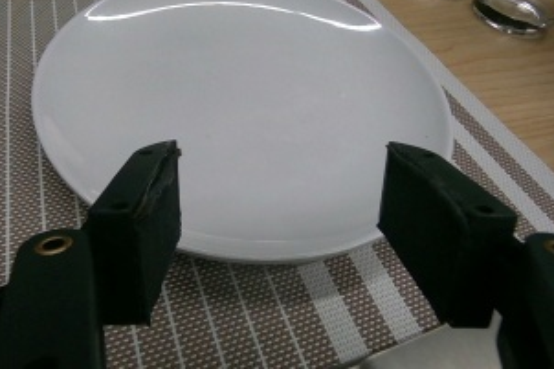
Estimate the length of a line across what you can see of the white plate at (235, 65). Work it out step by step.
Real span ≈ 19.0 cm
Edge pixels: (35, 119), (450, 119)
Span in the image = 450 − 35 = 415 px
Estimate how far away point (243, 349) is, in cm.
13.4
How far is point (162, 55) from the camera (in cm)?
22.1
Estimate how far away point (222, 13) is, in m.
0.251
